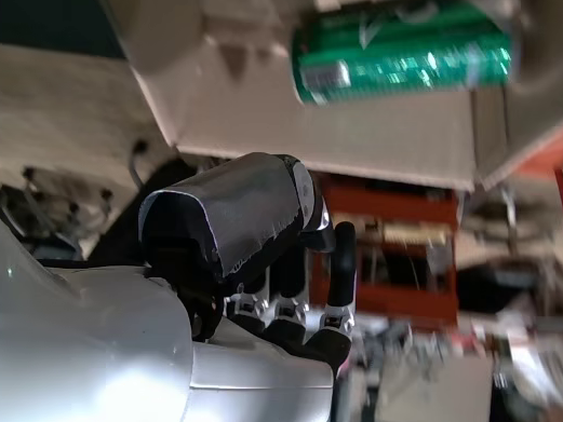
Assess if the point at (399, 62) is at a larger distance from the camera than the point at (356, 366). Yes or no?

no

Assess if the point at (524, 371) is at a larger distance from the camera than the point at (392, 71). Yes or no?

yes

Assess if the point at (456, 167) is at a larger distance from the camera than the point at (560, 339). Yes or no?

no

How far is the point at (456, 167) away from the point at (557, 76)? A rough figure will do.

Straight line: 4 inches.

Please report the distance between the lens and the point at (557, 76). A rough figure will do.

I'd say 8 inches.

